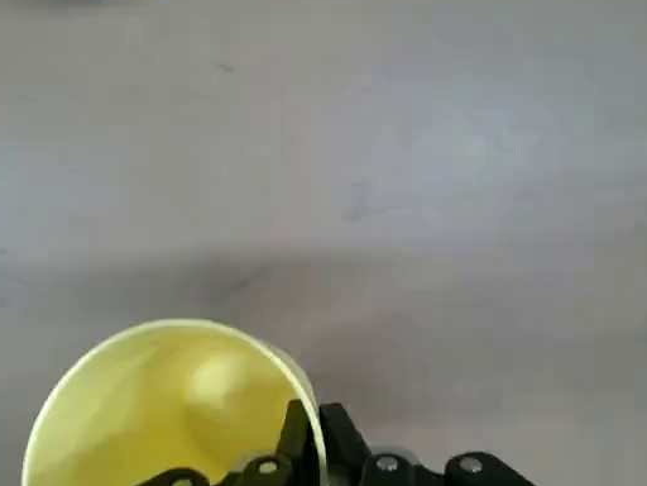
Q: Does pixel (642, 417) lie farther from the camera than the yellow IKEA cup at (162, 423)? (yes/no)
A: Yes.
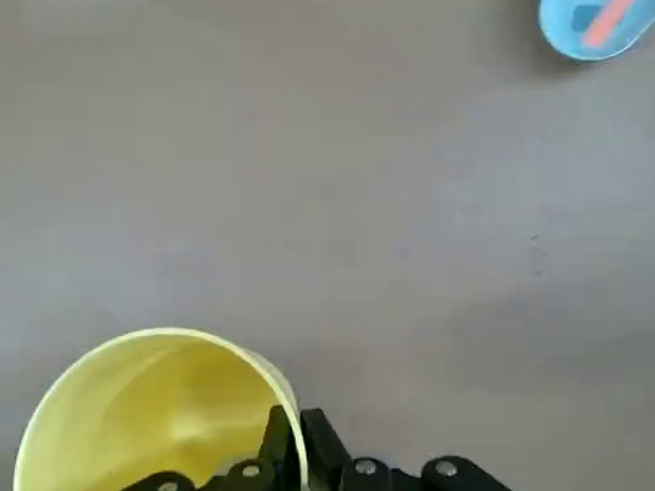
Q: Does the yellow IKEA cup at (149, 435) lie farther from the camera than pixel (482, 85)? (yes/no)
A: No.
